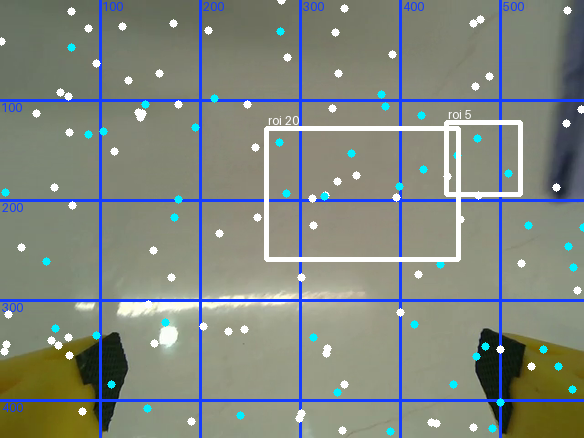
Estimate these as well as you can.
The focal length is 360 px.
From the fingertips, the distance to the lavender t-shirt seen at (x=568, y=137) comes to 27.8 cm.
